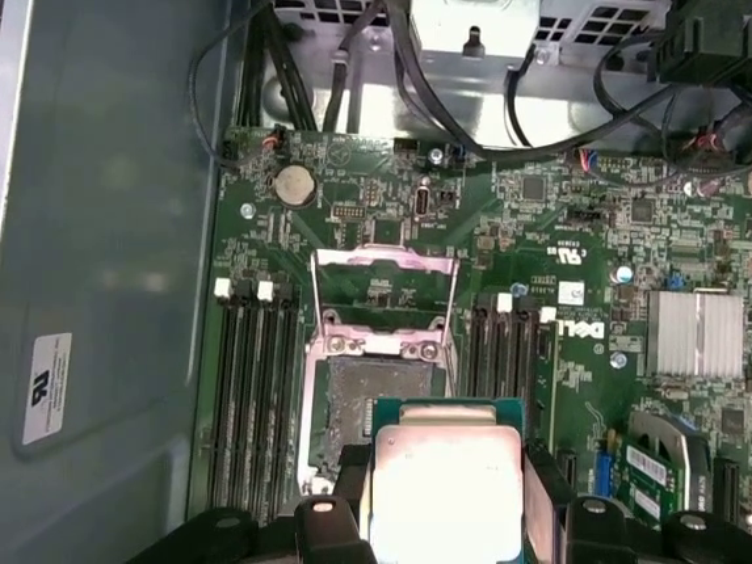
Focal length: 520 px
the finned heat sink grasp width: 4.6 cm
